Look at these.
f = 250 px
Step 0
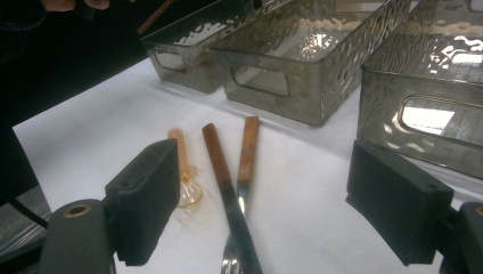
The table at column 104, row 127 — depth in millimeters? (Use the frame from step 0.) About 375 mm
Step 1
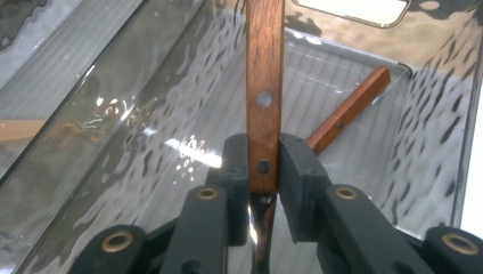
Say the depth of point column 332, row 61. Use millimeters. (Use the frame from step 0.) About 232 mm
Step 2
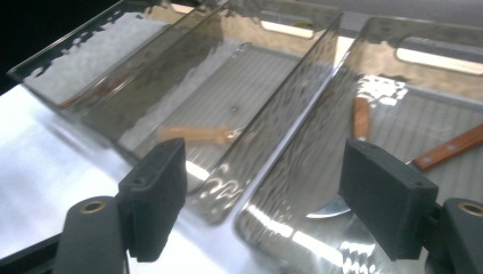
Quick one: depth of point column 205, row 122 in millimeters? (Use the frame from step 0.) About 323 mm
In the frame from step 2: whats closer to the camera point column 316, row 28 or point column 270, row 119 Point column 270, row 119
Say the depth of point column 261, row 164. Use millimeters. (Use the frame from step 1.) About 86 mm
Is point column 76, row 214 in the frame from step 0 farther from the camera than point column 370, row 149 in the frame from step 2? No
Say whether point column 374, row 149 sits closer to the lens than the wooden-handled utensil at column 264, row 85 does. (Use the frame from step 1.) No
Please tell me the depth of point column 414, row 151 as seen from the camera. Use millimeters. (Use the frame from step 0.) About 201 mm
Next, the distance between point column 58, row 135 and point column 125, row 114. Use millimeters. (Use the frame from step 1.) About 48 mm
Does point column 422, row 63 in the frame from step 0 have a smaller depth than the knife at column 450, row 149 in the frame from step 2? No
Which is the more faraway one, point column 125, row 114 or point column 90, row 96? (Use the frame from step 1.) Point column 125, row 114
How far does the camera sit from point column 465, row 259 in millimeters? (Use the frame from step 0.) About 57 mm
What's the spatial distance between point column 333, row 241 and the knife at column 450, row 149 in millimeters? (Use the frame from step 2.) About 140 mm
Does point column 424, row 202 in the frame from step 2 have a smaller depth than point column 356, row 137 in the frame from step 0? Yes
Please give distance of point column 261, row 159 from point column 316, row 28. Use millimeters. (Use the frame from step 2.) About 186 mm
